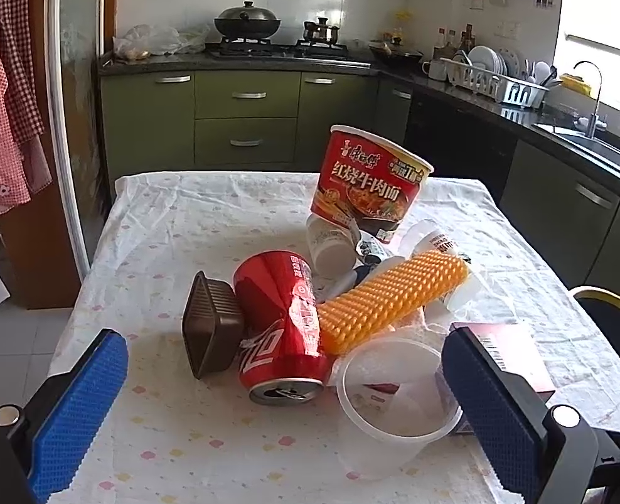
Query: please estimate depth for the floral-cloth table at pixel (219, 499)
Use inches.
Result: 8 inches.
Query: Depth-wise, which is further back, pixel (312, 300) or pixel (458, 359)?
Result: Pixel (312, 300).
